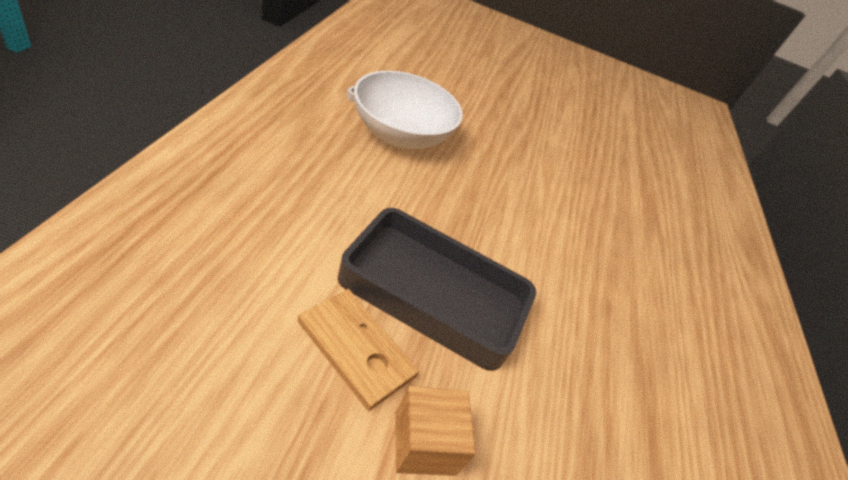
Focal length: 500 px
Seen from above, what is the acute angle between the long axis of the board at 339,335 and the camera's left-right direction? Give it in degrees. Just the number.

47

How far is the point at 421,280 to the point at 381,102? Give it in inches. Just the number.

10.4

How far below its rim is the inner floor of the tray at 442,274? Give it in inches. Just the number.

0.8

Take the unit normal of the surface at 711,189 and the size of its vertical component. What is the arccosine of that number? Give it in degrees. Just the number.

0

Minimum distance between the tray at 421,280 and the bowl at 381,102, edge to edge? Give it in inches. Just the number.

3.9

